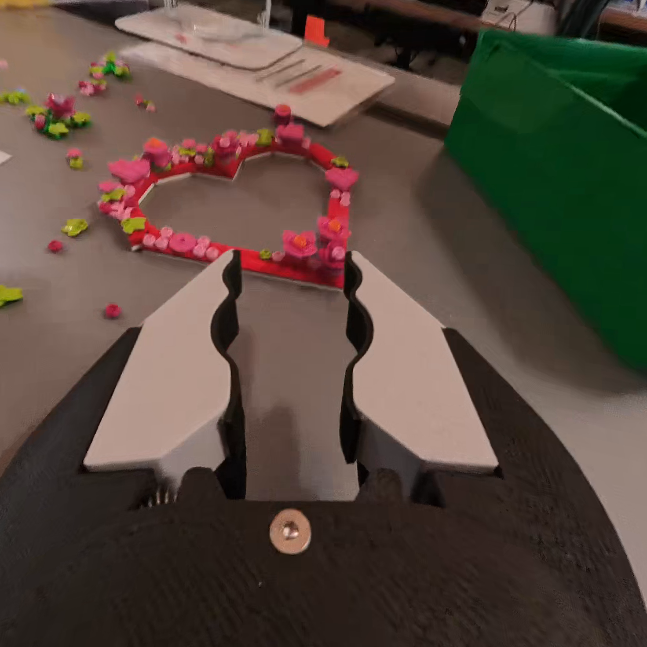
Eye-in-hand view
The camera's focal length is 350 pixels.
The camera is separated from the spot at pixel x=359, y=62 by 19.2 in.
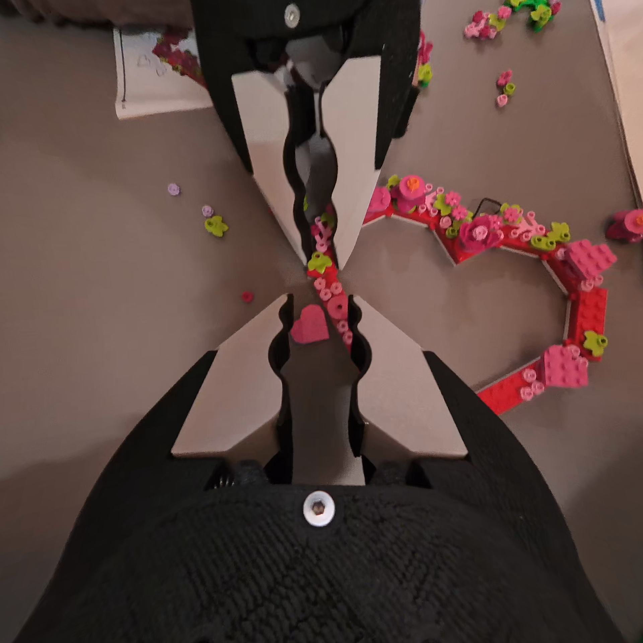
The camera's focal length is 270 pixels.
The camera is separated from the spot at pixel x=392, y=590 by 1.6 in.
